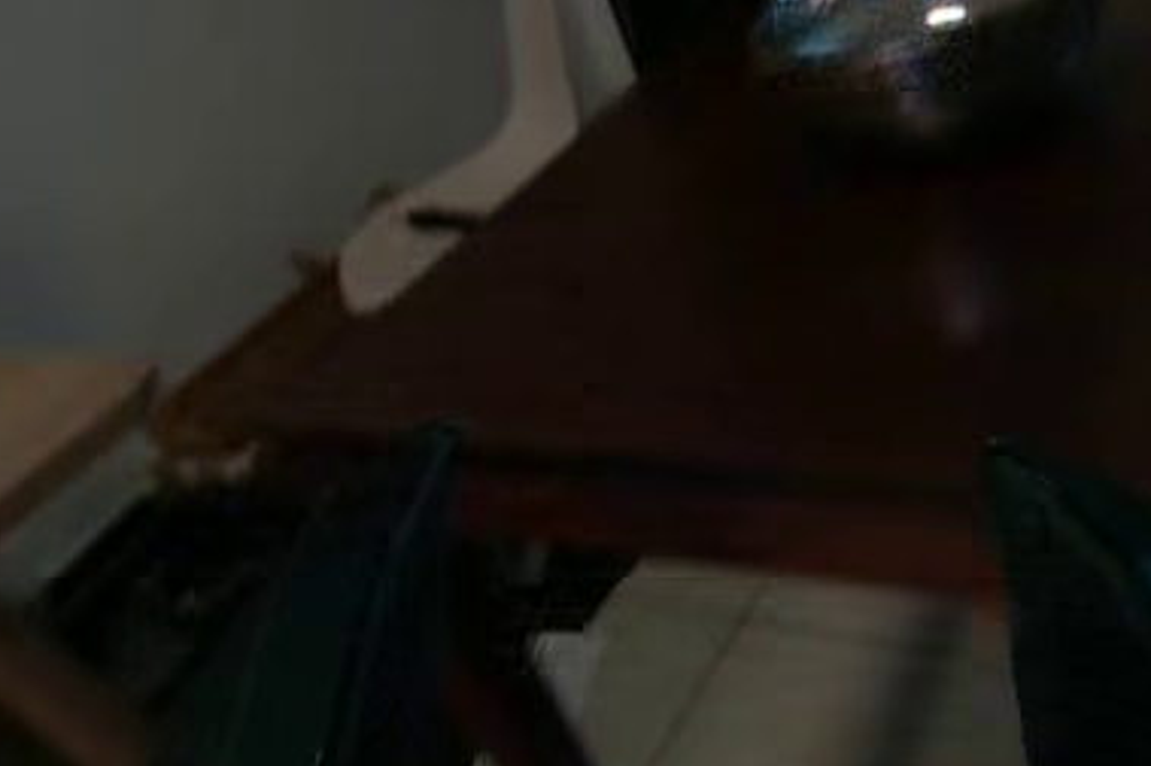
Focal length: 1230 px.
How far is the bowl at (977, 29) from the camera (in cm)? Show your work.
Real size: about 13.9 cm
Edge pixels: (766, 72), (1100, 5)
Apparent size = sqrt((1100 - 766)^2 + (72 - 5)^2) = 341 px
Distance = focal length * real size / apparent size = 1230 * 13.9 / 341 = 50.1 cm
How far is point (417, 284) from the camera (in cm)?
64.2
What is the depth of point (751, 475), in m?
0.378
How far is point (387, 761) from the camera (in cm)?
8.1
